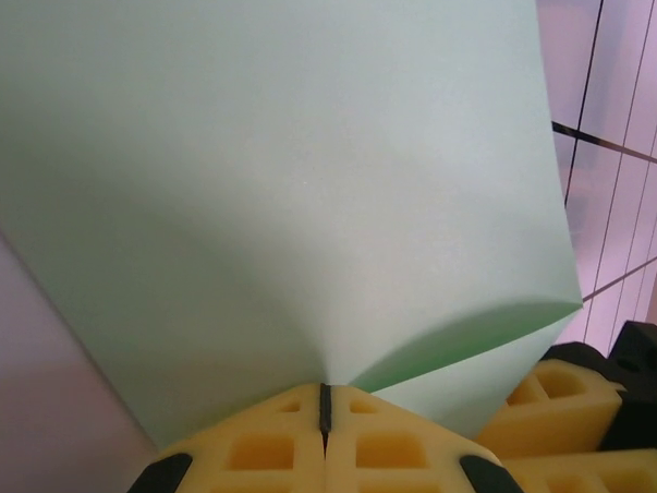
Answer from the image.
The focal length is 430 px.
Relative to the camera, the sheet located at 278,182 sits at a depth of 0.086 m.
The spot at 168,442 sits 0.082 m from the camera.
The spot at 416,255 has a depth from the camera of 0.109 m.
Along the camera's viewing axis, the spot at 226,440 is 0.068 m out.
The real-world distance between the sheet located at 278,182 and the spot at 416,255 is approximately 0.043 m.
